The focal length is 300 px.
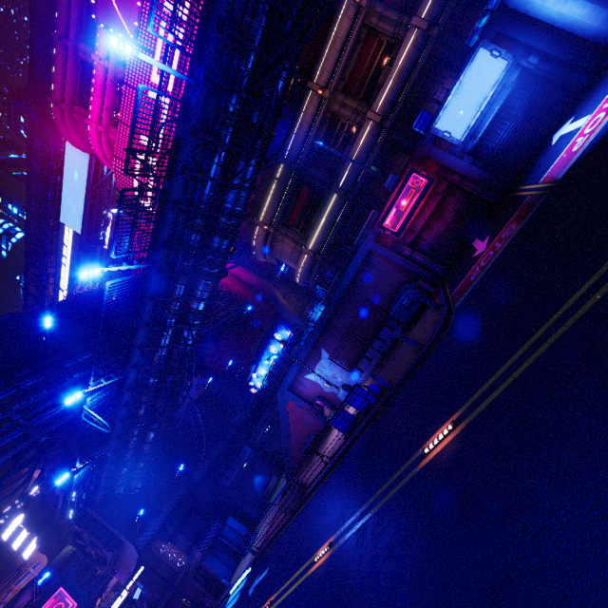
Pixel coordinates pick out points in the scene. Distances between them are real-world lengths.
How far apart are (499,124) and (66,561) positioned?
2211 inches

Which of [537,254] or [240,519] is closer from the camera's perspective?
[537,254]

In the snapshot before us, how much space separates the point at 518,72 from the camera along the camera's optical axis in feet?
44.0

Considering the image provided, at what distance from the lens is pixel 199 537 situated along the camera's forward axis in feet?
87.0

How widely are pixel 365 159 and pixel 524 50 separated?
9.60 m

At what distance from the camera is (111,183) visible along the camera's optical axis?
41219mm

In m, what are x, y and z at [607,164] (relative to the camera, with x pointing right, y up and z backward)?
(7.36, 3.37, -7.37)

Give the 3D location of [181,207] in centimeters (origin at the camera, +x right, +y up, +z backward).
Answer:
(-535, 422, -1331)

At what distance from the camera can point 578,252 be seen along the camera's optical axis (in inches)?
252

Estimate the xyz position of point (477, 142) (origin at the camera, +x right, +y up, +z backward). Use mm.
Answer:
(8448, 7892, -14812)

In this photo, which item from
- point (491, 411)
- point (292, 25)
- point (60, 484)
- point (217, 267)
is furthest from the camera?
point (60, 484)

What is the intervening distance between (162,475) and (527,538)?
105ft

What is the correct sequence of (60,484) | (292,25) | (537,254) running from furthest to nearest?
(60,484) → (292,25) → (537,254)

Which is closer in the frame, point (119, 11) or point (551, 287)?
point (551, 287)

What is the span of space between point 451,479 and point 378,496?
3.37m

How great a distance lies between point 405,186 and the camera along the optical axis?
1558cm

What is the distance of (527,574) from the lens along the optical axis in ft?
11.8

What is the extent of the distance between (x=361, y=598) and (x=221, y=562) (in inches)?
993

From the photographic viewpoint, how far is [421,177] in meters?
15.3

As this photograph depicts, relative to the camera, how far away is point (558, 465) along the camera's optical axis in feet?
13.3

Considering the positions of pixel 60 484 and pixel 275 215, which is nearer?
pixel 275 215

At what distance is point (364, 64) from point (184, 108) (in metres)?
14.9

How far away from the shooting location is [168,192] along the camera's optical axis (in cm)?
1298
